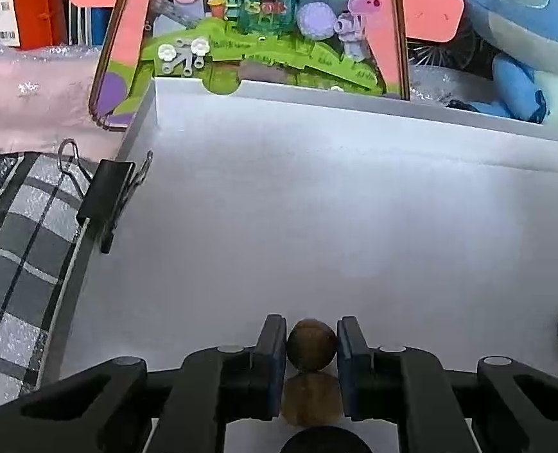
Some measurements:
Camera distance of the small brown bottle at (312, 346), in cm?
Relative to the camera, the small brown bottle at (312, 346) sits at a depth of 14.9 centimetres.
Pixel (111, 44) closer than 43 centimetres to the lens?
Yes
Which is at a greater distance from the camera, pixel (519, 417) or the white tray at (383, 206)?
Between pixel (519, 417) and the white tray at (383, 206), the one lying at greater depth is the white tray at (383, 206).
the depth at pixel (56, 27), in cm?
Pixel (56, 27) sits 29.5 centimetres from the camera.
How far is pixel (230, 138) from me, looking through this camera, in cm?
Pixel (230, 138) lies at roughly 24.4 centimetres from the camera.
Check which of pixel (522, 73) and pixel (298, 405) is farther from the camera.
Ranking pixel (522, 73) and pixel (298, 405) by depth, the farther comes out as pixel (522, 73).
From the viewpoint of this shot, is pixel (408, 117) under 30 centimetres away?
Yes
